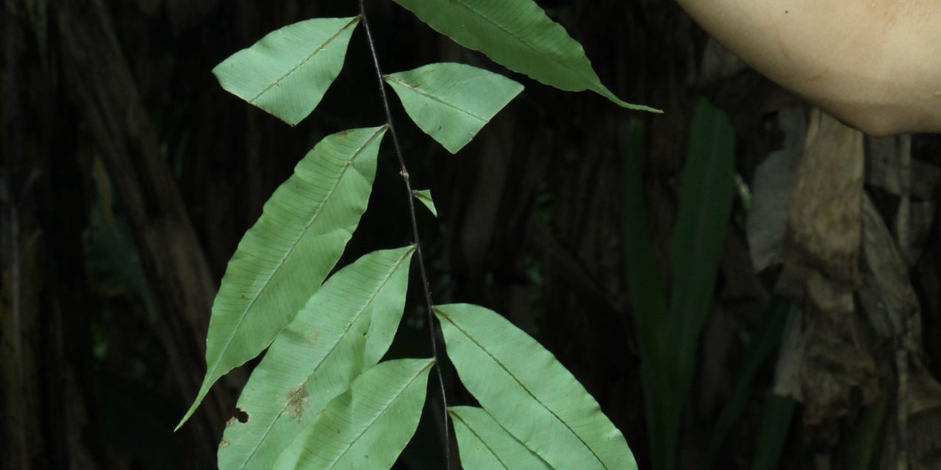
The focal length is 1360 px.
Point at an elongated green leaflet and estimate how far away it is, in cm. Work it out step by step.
Pixel: (290, 250)
Endpoints: (177, 428), (369, 129)
Size in the image = sqrt((369 - 177)**2 + (428 - 129)**2) = 355 px
Actual size ~ 13.5 cm
Depth = focal length * actual size / size in the image = 1360 * 13.5 / 355 = 51.7 cm
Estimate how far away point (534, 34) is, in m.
0.541
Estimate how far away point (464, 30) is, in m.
0.542
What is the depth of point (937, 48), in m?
0.576
